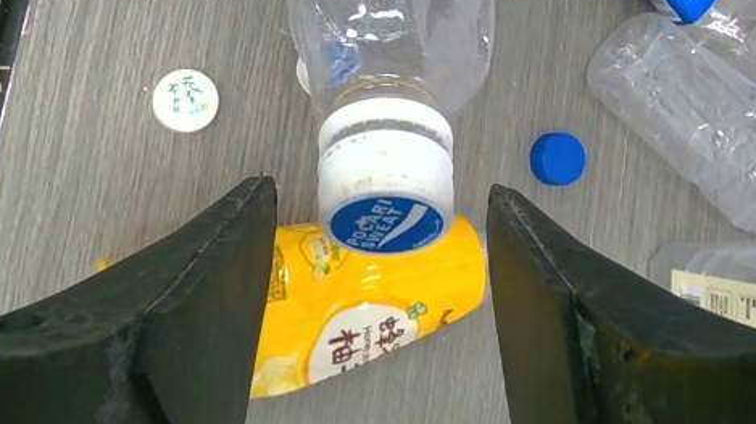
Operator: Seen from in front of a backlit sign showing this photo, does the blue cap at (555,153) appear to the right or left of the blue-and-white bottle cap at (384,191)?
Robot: right
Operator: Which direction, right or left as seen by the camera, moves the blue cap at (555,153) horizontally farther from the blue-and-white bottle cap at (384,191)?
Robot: right
